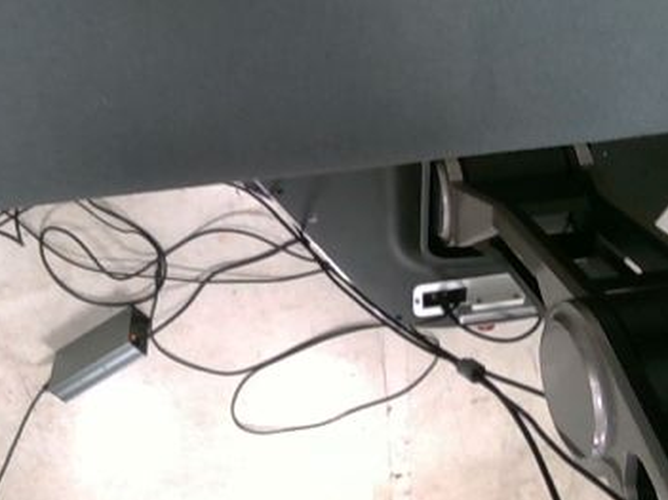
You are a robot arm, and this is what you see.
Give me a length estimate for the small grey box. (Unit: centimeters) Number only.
22

